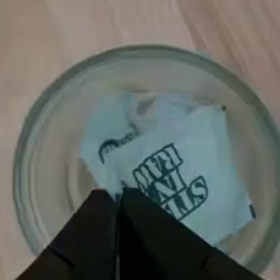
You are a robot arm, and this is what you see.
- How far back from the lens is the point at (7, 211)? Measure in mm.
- It's 177 mm away.
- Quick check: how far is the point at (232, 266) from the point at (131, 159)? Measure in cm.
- It comes to 5.2 cm.
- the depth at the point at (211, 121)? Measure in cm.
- Roughly 12.5 cm.
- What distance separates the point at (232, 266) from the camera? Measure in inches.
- That's 2.8 in.
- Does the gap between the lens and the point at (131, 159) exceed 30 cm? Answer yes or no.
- no
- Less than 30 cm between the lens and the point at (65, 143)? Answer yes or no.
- yes
